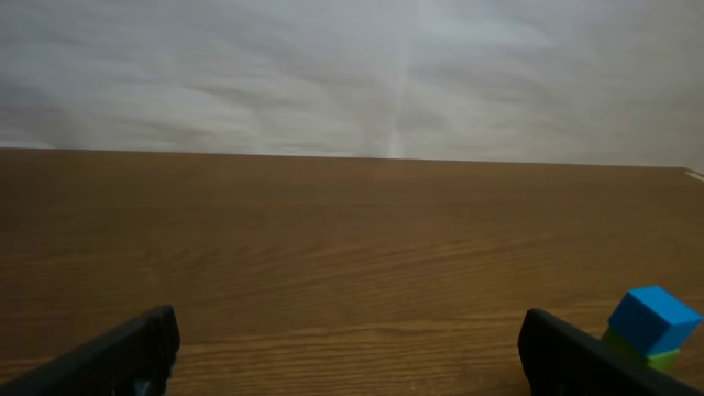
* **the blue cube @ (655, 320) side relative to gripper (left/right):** right
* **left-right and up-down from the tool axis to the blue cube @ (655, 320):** 6.5 inches to the right, 2.9 inches down
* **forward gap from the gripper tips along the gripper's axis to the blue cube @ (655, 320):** 3.3 inches
